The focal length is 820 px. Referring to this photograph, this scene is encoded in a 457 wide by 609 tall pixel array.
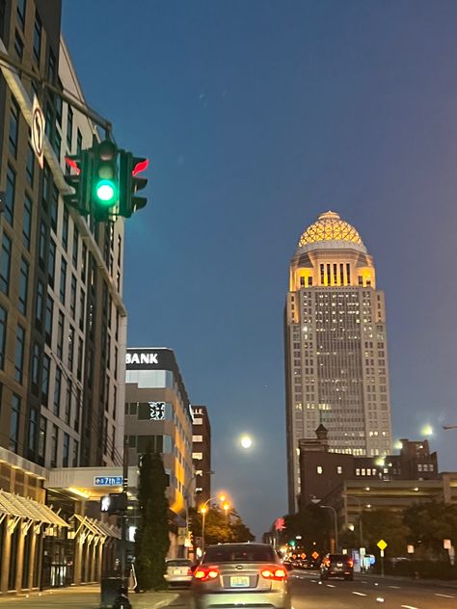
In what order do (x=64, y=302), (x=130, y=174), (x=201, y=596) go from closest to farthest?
(x=130, y=174), (x=201, y=596), (x=64, y=302)

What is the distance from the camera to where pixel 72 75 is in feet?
191

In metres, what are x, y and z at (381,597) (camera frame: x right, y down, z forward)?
(5.26, 10.11, 28.17)

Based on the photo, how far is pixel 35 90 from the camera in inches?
1719

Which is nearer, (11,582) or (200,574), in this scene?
(200,574)

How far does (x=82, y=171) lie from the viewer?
10.8 meters

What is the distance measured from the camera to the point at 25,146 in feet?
137

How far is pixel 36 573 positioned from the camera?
41656mm

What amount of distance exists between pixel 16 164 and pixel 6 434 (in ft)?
43.0

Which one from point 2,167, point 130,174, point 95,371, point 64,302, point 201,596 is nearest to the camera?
point 130,174

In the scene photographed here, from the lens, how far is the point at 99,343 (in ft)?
207

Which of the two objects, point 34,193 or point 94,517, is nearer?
point 34,193

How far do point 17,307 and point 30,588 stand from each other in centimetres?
1382

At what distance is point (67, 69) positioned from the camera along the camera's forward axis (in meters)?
55.6

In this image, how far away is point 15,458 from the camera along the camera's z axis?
37.3 meters

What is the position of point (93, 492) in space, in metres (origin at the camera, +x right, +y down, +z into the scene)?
(-8.33, 11.59, 50.28)

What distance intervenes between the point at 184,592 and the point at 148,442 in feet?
26.3

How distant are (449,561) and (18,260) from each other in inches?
1419

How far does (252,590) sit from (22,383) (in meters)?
27.5

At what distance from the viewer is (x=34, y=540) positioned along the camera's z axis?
1606 inches

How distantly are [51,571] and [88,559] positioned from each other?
984 centimetres

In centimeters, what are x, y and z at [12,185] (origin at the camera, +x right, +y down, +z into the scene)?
(-1051, -578, 3972)

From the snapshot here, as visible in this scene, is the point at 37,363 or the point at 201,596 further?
the point at 37,363
